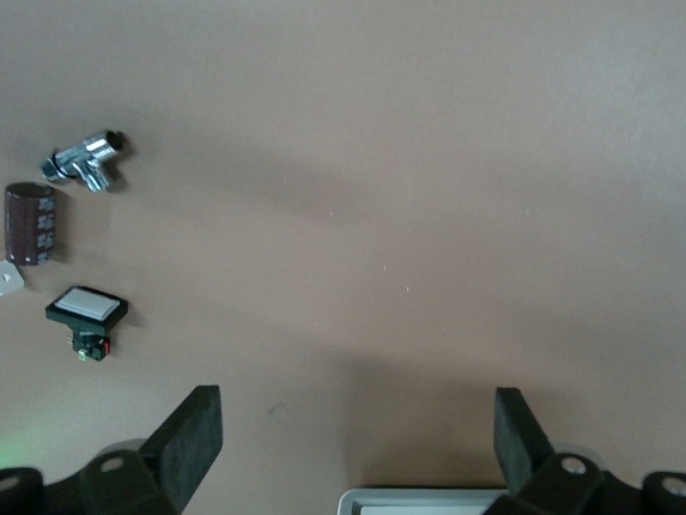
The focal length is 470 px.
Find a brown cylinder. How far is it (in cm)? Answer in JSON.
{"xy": [30, 201], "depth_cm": 34.7}
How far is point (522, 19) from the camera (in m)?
0.30
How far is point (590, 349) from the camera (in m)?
0.38
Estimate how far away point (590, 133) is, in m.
0.32
